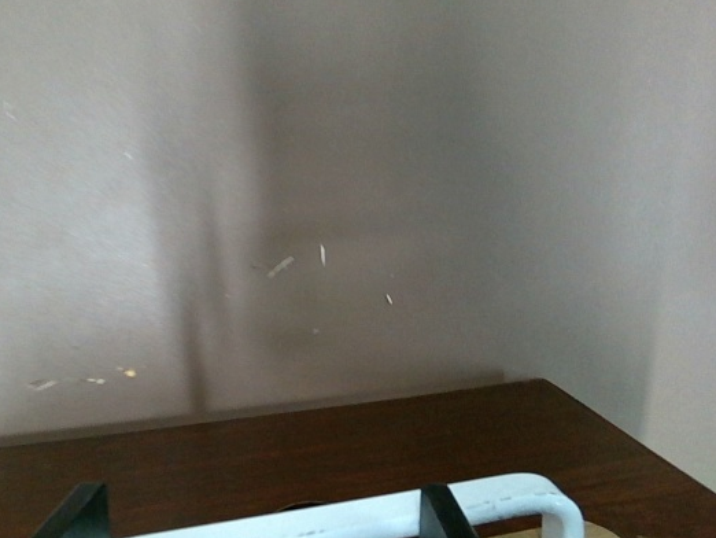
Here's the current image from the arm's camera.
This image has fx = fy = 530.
What's the planar correction from the current tool axis to the handle near (335,524)? Measure in inches.
Roughly 0.9 in to the right and 0.4 in down.
